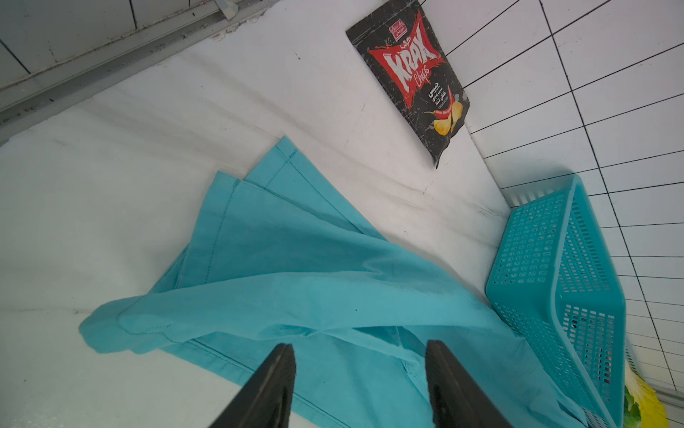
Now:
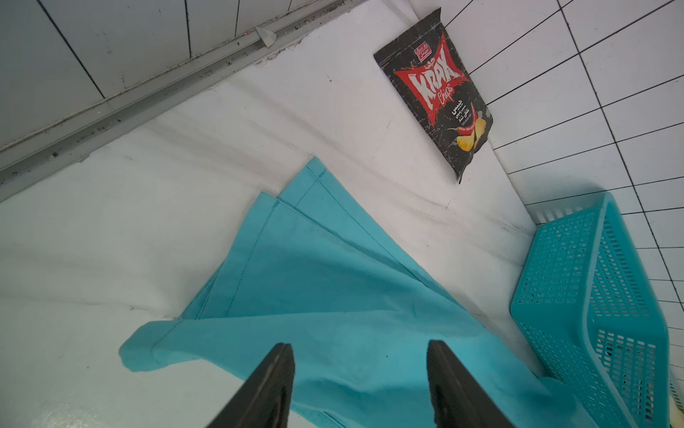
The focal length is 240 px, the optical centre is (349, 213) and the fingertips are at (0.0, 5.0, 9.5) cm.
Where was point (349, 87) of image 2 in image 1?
[320, 65]
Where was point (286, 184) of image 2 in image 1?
[252, 166]
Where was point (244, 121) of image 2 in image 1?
[202, 101]
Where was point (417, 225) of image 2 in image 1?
[394, 211]
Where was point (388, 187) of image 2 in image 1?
[364, 172]
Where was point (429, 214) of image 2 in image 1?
[406, 200]
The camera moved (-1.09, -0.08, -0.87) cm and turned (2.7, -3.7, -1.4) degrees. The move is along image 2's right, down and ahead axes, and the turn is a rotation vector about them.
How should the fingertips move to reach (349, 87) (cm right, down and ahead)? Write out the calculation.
Match in image 1: (320, 65)
Lens distortion: small
Without the rotation = (320, 65) rotated by (-2.7, 3.7, 1.4) degrees = (340, 80)
Disparity in x = 340 - 349 = -9 px, too small to triangulate
Depth: about 28.2 cm
Right of the camera: about 0.1 cm
Down from the camera: about -13.9 cm
Offset = (right, down, depth) - fingertips = (0.1, -13.9, 28.2) - (0.0, 5.0, 9.5) = (0.1, -18.9, 18.7) cm
Between the fingers? no
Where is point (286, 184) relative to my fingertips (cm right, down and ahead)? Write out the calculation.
Match in image 1: (252, 166)
Lens distortion: small
Without the rotation = (252, 166) rotated by (-2.7, 3.7, 1.4) degrees = (271, 177)
Disparity in x = 271 - 286 = -15 px
Pixels from centre = 271 - 349 = -78 px
Depth = (focal length * move right - pixels from centre * move ahead) / disparity = (240 * (-1.09) - (-78) * (-0.87)) / (-15) = (-261.6 - 67.86) / (-15) = -329.46 / (-15) = 22.0 cm
Right of the camera: about -5.8 cm
Down from the camera: about -2.5 cm
Offset = (right, down, depth) - fingertips = (-5.8, -2.5, 22.0) - (0.0, 5.0, 9.5) = (-5.8, -7.5, 12.5) cm
Between the fingers? no
